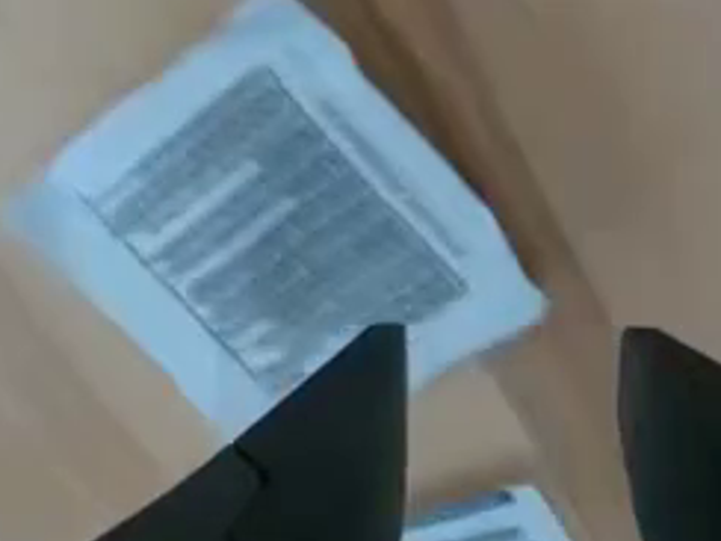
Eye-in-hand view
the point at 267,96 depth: 12 cm.
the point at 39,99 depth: 12 cm.
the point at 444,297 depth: 13 cm.
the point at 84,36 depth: 12 cm.
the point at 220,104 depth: 12 cm.
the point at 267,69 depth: 12 cm.
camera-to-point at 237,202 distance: 12 cm.
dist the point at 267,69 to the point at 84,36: 2 cm.
